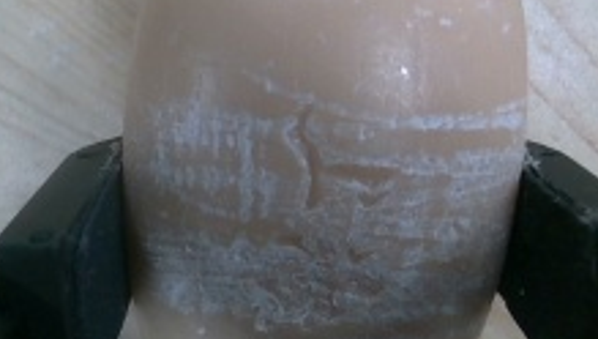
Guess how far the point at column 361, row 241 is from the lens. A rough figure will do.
That's 0.07 meters.
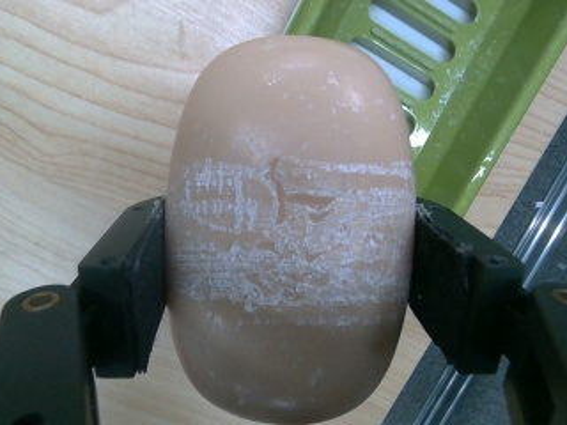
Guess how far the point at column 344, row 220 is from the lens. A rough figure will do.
That's 0.07 meters.
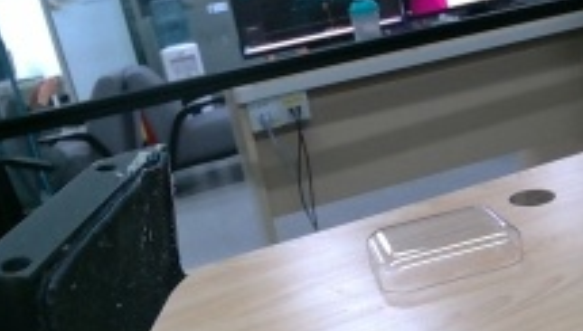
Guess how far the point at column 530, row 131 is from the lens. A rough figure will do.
That's 1.47 meters.
